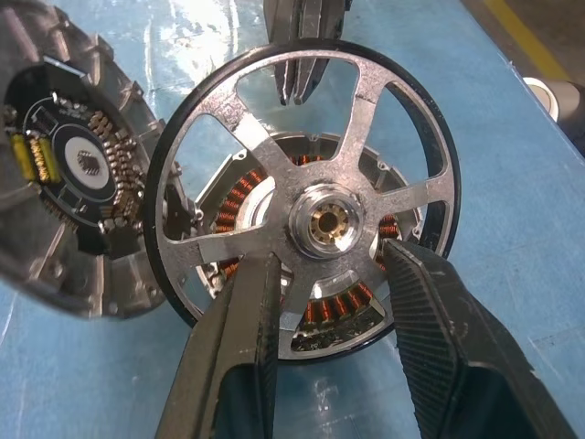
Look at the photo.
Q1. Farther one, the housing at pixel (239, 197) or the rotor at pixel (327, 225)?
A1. the housing

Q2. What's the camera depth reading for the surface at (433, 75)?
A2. 224 mm

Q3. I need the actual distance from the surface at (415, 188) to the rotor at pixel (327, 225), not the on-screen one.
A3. 28 mm

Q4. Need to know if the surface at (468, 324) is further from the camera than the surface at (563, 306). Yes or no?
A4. no

